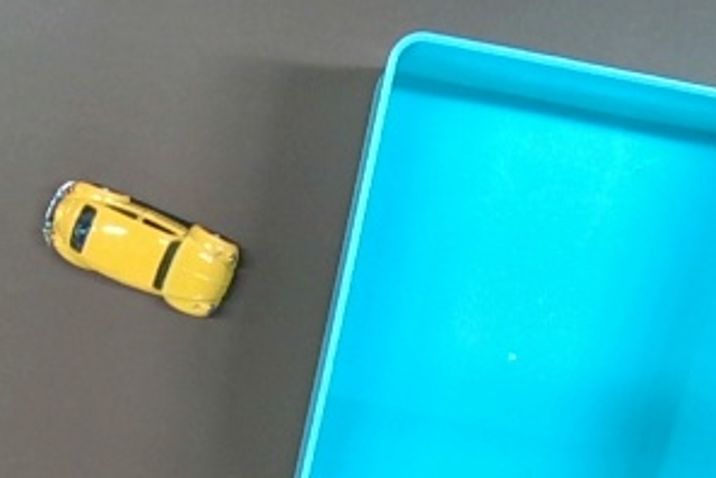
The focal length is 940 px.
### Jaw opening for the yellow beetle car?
4.4 cm.

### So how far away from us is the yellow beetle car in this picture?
51.1 cm.

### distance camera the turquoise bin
54.3 cm.

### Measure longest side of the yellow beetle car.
10.9 cm.

